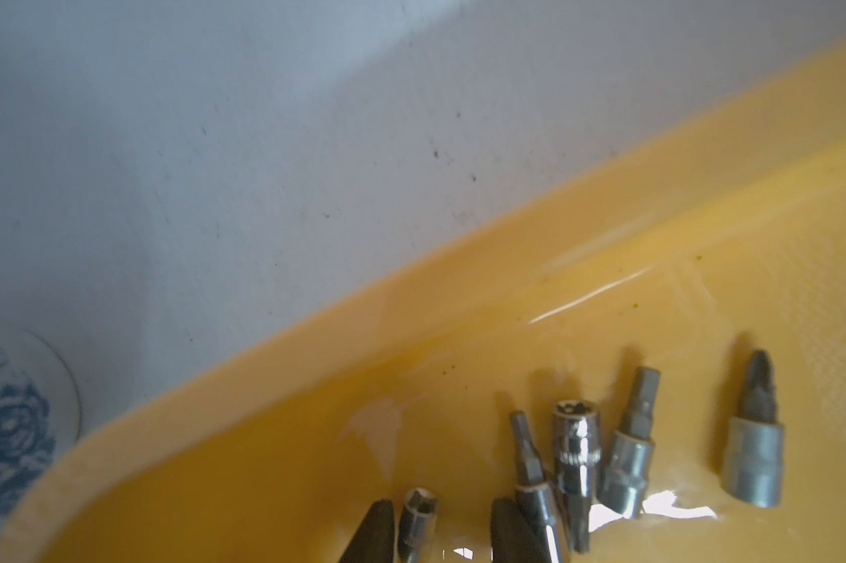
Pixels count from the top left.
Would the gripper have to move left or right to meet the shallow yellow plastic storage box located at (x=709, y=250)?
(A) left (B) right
(B)

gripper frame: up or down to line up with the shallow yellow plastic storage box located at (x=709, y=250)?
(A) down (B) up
(B)

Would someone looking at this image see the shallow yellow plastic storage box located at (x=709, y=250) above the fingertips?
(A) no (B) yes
(B)

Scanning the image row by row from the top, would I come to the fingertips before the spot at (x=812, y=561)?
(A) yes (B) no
(A)

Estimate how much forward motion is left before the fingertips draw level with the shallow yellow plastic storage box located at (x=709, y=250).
1.8 centimeters

